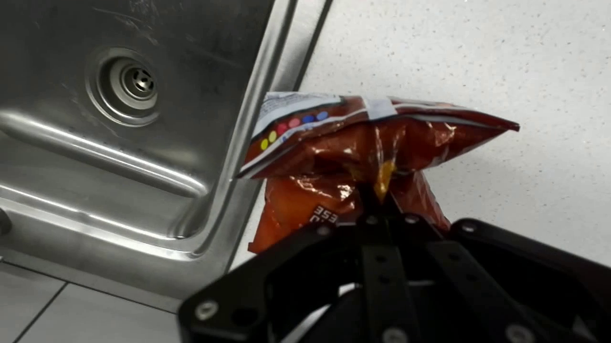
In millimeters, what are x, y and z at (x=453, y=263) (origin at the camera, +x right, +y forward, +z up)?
(40, 96, -25)

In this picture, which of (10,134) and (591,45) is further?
(10,134)

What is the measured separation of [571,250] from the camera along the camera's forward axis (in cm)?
44.2

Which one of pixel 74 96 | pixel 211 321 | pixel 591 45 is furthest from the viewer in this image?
pixel 74 96

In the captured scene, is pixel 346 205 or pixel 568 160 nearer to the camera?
pixel 346 205

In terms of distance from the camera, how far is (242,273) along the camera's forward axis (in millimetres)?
99

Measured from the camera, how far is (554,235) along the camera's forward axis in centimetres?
43.6

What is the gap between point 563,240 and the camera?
43.7 cm

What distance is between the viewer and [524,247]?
109mm

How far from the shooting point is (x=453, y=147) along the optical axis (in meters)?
0.143

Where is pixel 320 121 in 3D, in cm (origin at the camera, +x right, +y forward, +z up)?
(0.5, 14.4, 2.1)

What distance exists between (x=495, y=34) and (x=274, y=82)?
22.2cm

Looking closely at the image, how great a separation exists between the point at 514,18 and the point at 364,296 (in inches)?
13.98

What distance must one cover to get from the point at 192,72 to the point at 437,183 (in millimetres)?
333

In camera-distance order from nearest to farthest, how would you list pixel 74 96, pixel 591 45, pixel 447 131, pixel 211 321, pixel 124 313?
pixel 211 321 < pixel 447 131 < pixel 591 45 < pixel 74 96 < pixel 124 313

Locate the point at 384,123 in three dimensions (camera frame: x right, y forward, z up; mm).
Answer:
(30, 138, 19)

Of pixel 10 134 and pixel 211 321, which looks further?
pixel 10 134

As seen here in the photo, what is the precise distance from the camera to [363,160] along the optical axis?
14.0cm

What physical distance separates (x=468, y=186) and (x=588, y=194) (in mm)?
139

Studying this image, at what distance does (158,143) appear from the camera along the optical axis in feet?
1.593

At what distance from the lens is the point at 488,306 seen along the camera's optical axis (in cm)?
7.8

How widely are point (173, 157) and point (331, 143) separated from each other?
1.327 feet

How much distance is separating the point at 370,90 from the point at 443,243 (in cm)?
28.5
